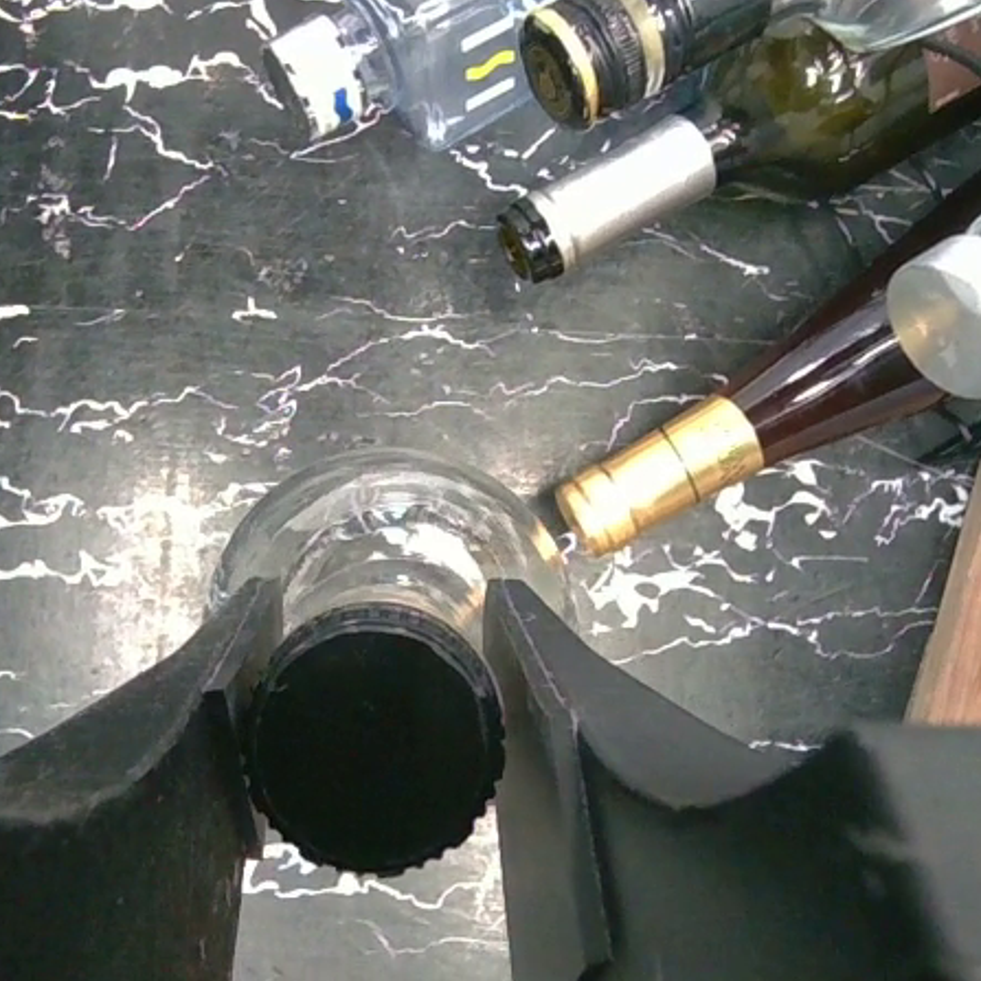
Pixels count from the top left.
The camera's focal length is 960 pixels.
The white cap at pixel x=310, y=58 stays where it is. Does the gold cap at pixel x=696, y=457 need to be moved left or right to reach it?

left

From what you can see, is the gold cap at pixel x=696, y=457 too wide to fit between fingers opened to 5.1 cm?

no

How should the gold cap at pixel x=696, y=457 be displaced, using the camera's left/right, up/down and forward/back directions, so that it sits where the green labelled bottle at pixel x=813, y=113 is? Give it in cm. No need to be exact.

right: 4 cm; up: 11 cm; back: 0 cm

Considering only the vertical axis of the image, is the white cap at pixel x=310, y=58 down or up from the gold cap at pixel x=696, y=457?

up

Does the white cap at pixel x=310, y=58 stay within the width that fits between gripper fingers opened to 1 cm?

no

Which way across the photo must the white cap at pixel x=310, y=58 be dragged so that it reaches the gold-capped dark bottle at pixel x=832, y=385? Answer right or left.

right

Answer down or up: on screen, which way is the gold-capped dark bottle at pixel x=832, y=385 from the white cap at pixel x=310, y=58?

down

